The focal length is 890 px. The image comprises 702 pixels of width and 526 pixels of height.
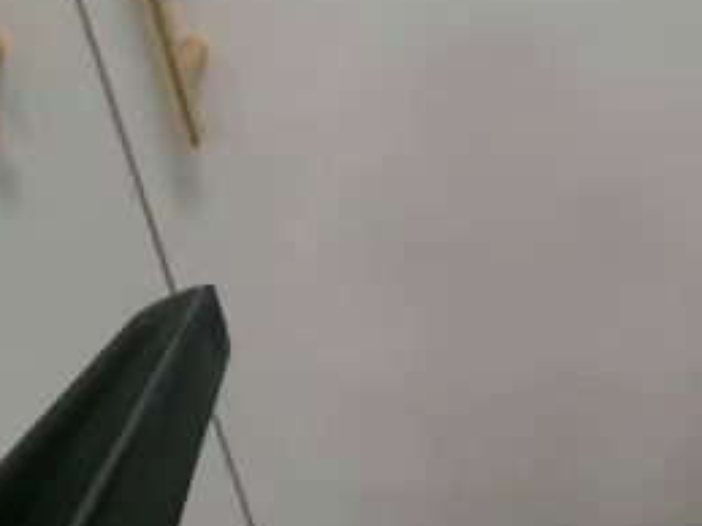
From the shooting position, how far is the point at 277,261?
389mm

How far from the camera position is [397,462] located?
0.474 metres

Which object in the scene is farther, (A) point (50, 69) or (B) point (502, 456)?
(B) point (502, 456)

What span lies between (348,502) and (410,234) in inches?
8.13

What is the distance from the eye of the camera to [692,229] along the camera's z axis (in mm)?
345

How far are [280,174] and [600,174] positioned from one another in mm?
125

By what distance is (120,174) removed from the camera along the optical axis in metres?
0.370

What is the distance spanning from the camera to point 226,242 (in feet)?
1.261

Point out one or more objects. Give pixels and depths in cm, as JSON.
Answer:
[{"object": "pale cabinet doors", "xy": [519, 231], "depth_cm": 35.9}]

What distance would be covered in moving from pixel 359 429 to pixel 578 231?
170 millimetres

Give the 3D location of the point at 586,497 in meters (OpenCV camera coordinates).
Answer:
(0.132, 0.132, 0.474)

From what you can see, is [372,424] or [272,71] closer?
[272,71]

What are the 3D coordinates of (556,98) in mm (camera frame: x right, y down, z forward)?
(74, -59, 317)

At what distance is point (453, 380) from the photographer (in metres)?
0.424

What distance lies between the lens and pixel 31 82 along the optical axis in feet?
1.140

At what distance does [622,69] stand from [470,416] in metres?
0.201

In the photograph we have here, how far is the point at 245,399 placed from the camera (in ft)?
1.493
